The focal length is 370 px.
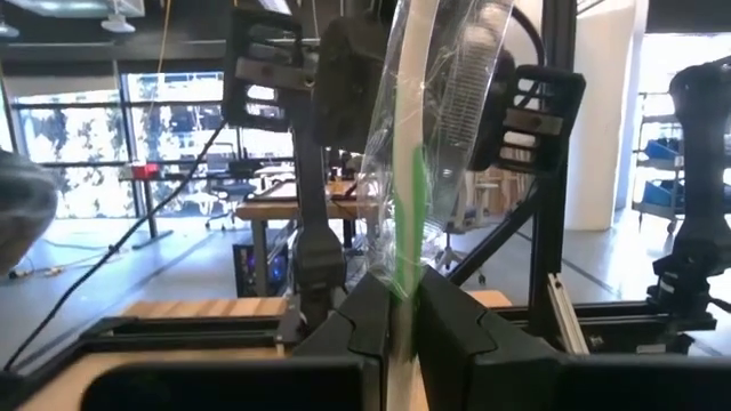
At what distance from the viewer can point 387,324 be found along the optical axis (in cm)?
6.9

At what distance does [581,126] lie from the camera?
374.6cm

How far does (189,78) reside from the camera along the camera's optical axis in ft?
13.449

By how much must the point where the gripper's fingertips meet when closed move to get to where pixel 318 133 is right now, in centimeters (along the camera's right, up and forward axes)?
(-3.4, 5.6, 7.0)

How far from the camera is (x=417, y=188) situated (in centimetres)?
8.9

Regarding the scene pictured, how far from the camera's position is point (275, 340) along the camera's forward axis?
1.860 ft

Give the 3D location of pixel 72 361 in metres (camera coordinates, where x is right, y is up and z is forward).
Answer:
(-0.439, -0.226, 0.543)

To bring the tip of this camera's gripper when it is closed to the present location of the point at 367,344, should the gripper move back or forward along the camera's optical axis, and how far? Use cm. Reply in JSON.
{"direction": "back", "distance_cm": 4.8}

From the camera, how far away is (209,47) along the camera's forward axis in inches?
158.99

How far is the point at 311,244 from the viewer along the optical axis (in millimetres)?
558

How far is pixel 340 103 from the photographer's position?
0.578 feet

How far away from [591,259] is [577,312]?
3031 millimetres

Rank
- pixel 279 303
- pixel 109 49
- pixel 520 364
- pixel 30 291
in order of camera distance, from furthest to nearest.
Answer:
pixel 109 49, pixel 30 291, pixel 279 303, pixel 520 364

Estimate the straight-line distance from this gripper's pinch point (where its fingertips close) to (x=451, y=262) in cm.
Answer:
296.0

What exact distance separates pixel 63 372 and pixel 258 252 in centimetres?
136.1

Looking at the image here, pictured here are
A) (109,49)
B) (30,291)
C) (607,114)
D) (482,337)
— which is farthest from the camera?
(109,49)

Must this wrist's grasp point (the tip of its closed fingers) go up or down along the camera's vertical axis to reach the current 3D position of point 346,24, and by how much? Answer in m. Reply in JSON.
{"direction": "up", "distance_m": 0.104}

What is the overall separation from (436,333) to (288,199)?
6.309 feet

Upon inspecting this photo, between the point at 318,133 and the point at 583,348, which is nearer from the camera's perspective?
the point at 318,133

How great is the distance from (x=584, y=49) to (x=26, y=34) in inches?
232.86

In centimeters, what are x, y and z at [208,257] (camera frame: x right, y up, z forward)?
(-151.1, -46.0, 349.5)

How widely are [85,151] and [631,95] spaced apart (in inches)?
239.10

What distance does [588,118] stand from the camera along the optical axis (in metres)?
3.719

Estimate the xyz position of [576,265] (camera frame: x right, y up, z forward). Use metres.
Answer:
(1.747, -0.474, 3.081)

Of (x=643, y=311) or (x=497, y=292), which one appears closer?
(x=643, y=311)

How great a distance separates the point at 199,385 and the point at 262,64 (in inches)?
6.96

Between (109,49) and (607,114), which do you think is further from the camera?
(109,49)
